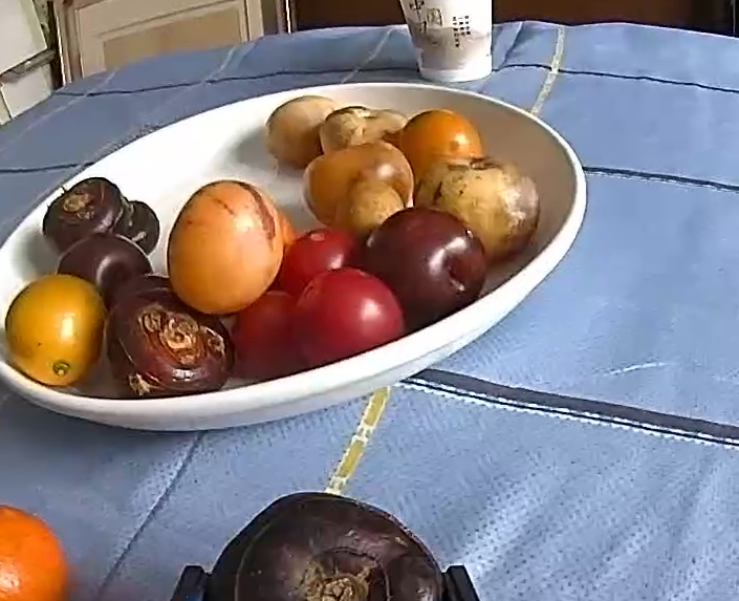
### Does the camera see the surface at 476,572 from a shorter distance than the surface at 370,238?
Yep

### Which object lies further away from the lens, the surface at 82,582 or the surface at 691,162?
The surface at 691,162.

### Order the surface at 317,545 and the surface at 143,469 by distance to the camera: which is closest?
It's the surface at 317,545.

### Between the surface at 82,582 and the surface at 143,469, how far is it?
Roughly 44 mm in a straight line.

